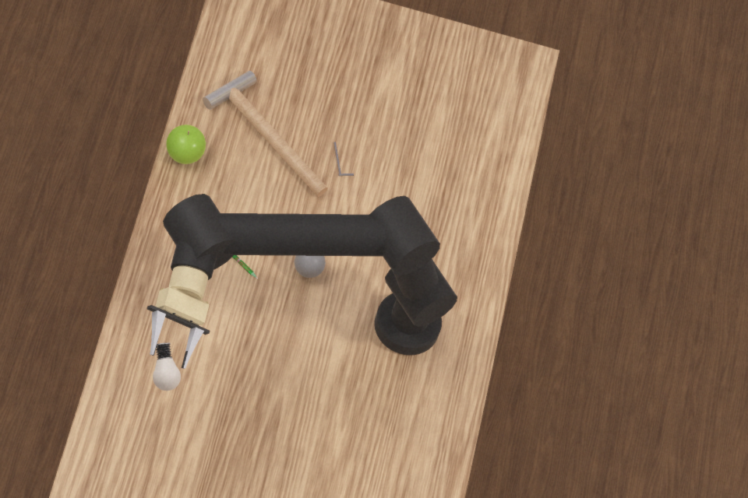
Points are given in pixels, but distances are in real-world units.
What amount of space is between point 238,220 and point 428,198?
0.649 m

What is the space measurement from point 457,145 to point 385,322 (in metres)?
0.450

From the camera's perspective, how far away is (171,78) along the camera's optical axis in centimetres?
573.2

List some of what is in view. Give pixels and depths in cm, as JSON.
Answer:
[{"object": "ball", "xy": [309, 265], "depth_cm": 455.9}, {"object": "bulb", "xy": [165, 369], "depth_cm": 409.6}]

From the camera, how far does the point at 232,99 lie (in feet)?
15.607

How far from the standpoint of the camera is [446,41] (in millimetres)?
4939

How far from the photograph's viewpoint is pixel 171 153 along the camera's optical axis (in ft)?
15.250

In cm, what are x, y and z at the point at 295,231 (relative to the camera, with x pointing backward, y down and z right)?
(-417.8, -2.9, -12.9)

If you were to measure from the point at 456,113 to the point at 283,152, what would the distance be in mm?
368

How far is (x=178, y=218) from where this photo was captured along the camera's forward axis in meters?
4.174

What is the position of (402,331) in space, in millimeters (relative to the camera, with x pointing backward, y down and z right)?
(-4535, 149, 51)

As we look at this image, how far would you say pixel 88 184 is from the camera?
18.195ft

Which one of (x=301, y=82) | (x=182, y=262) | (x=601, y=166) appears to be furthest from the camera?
(x=601, y=166)

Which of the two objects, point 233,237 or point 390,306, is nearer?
point 233,237

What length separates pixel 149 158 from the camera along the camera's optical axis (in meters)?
5.609

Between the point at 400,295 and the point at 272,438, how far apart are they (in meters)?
0.337

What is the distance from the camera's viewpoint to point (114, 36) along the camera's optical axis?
5763mm

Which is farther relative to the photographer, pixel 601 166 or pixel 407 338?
pixel 601 166
